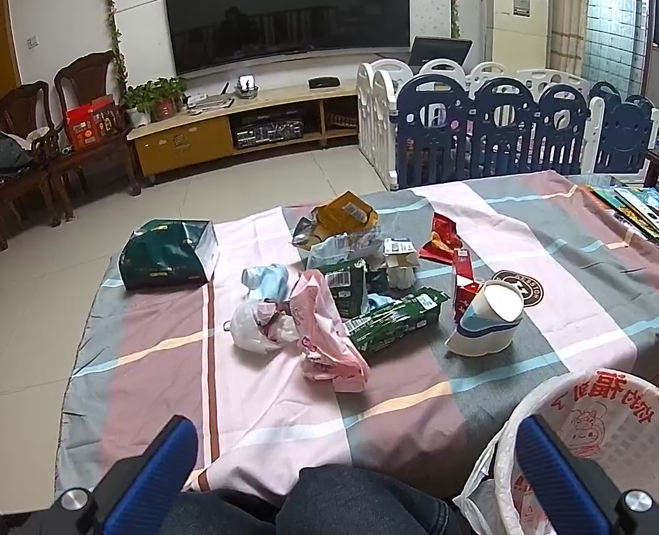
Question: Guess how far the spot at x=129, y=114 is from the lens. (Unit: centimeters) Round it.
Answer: 219 centimeters

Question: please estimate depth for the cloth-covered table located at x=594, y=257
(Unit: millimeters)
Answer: 555 millimeters

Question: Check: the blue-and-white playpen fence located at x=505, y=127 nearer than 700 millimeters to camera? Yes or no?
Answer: no

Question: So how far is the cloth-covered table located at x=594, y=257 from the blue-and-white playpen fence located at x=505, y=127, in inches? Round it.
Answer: 56 inches

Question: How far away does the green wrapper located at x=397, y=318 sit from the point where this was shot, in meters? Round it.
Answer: 0.44 meters

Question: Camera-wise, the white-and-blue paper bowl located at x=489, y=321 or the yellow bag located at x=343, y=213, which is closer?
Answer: the white-and-blue paper bowl

